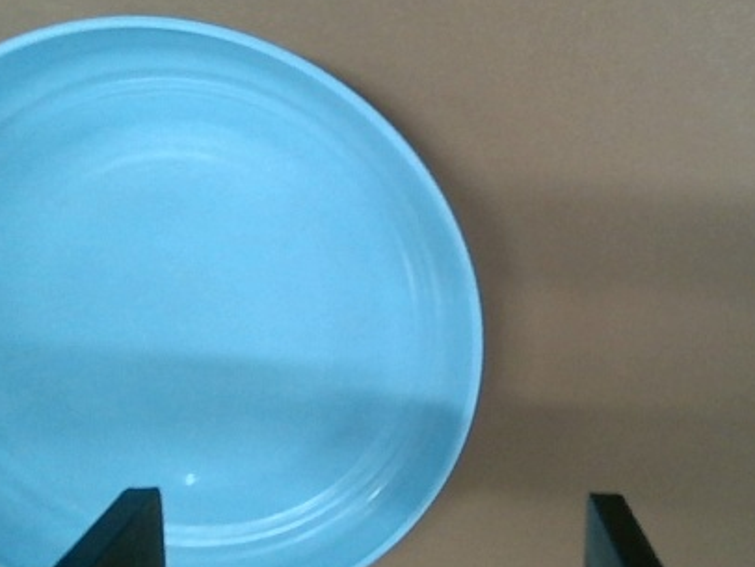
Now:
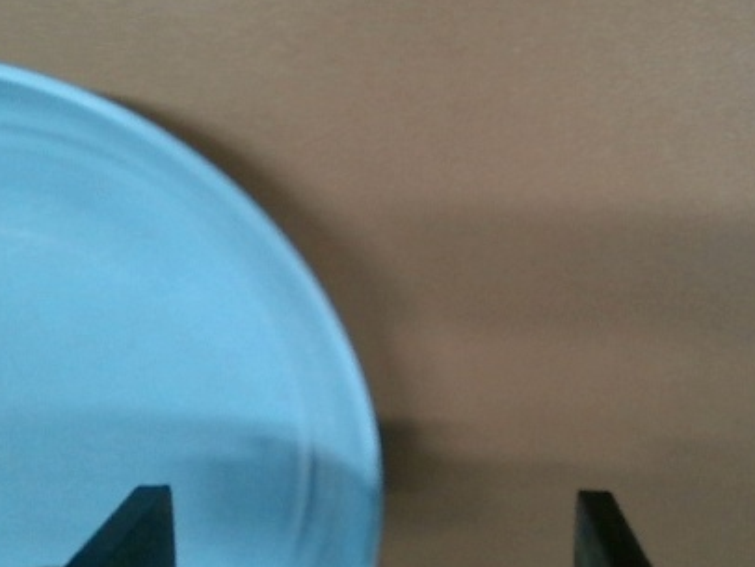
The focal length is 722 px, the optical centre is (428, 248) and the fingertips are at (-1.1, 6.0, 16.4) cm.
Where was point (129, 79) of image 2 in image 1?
[288, 35]
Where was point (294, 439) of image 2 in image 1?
[403, 377]
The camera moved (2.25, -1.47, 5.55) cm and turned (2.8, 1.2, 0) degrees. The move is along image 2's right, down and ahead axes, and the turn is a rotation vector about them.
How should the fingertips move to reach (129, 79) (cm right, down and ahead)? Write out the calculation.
In image 1: (288, 35)
Lens distortion: small
With the camera's turn undone = (288, 35) rotated by (-2.8, -1.2, 0) degrees = (274, 72)
Shift in x = 274 − 129 = 145 px
Pixels from centre = 274 − 428 = -154 px
Depth = (focal length × move right − pixels from centre × move ahead) ÷ shift = (722 × 2.25 − (-154) × 5.55) ÷ 145 = (1624.5 − (-854.7)) ÷ 145 = 2479.2 ÷ 145 = 17.1 cm
Right of the camera = (x − centre x) × depth ÷ focal length = (129 − 428) × 17.1 ÷ 722 = -7.1 cm
Down from the camera = (y − centre y) × depth ÷ focal length = (79 − 248) × 17.1 ÷ 722 = -4.0 cm
From the fingertips = (right, down, depth) − fingertips = (-7.1, -4.0, 17.1) − (-1.1, 6.0, 16.4) = (-6.0, -10.0, 0.7) cm
Would closing now pinch that exact spot? no
